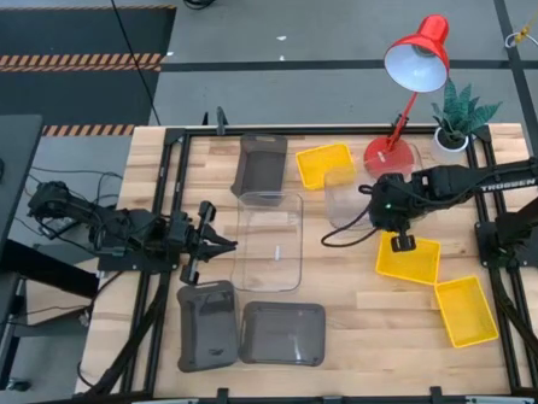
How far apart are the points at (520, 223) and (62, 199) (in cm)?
102.9
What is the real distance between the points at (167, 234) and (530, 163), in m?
0.731
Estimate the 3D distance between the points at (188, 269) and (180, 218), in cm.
10.6
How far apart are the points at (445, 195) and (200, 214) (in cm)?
51.2
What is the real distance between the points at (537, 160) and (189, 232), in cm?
69.3
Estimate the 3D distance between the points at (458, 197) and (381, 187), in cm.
14.5
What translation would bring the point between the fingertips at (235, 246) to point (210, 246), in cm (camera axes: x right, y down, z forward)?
-5.2, -0.2, -1.1
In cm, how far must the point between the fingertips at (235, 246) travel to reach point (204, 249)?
6.5
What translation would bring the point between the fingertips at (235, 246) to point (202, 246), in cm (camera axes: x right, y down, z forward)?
-6.6, -0.3, -2.2
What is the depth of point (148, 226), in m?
0.772
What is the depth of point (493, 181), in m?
0.683
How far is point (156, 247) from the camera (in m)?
0.836
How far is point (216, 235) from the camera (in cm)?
83.4
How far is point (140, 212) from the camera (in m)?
0.774
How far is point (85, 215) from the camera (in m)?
0.851
